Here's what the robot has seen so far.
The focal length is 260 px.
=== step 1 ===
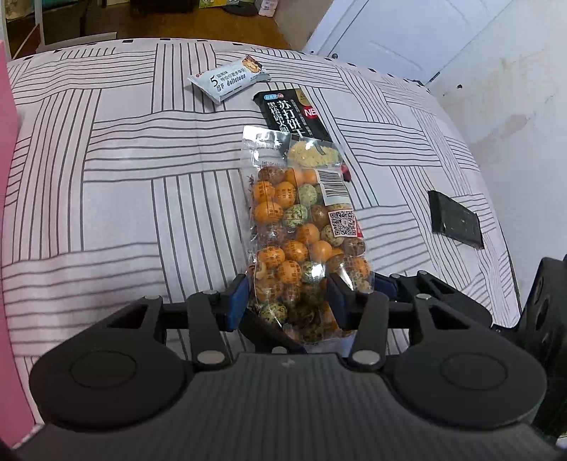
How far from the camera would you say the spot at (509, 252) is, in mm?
1197 millimeters
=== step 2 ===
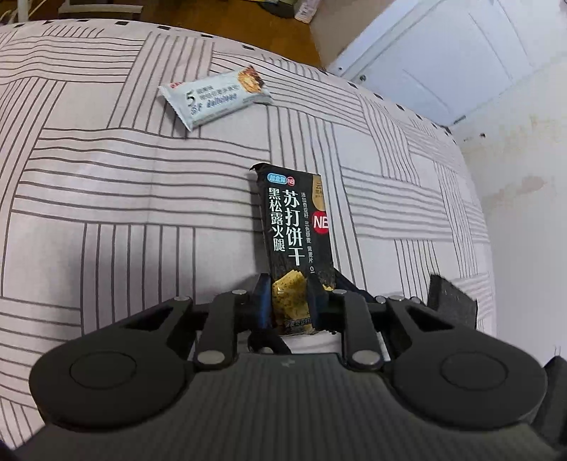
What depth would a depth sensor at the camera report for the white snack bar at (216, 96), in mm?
186 millimeters
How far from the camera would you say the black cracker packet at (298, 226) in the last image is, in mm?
163 millimeters
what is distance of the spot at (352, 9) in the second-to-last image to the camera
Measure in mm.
893 millimeters
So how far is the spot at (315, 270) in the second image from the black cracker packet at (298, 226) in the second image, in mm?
29 millimeters
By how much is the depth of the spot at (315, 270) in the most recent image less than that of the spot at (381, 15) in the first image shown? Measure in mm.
779 millimeters
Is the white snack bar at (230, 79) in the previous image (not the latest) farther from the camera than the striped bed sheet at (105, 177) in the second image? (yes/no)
Yes
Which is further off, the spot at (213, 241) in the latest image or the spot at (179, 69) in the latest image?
The spot at (179, 69) in the latest image
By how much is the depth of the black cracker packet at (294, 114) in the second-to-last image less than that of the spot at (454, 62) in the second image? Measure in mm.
708 millimeters
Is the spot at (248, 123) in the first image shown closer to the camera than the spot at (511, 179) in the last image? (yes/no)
Yes
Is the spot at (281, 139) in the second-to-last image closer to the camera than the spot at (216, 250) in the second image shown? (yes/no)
No
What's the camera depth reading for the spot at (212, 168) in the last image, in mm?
180 millimeters
